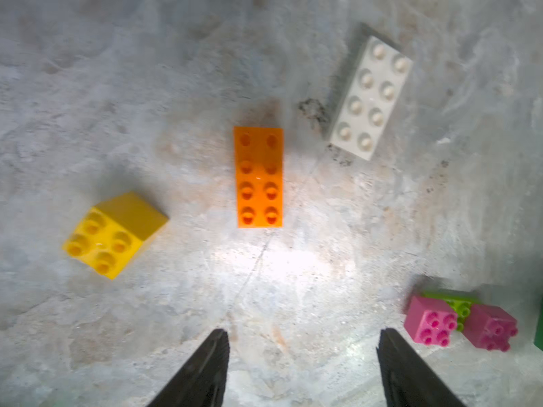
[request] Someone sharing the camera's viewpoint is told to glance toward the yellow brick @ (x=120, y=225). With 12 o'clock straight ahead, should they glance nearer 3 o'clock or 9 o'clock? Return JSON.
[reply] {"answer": "9 o'clock"}
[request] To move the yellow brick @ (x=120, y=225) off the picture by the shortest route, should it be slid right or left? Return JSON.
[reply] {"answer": "left"}
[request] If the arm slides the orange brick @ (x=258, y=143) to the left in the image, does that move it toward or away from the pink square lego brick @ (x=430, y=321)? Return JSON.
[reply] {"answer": "away from"}
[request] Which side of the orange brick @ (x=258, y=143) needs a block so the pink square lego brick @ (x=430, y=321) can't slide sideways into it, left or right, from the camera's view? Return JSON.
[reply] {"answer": "right"}
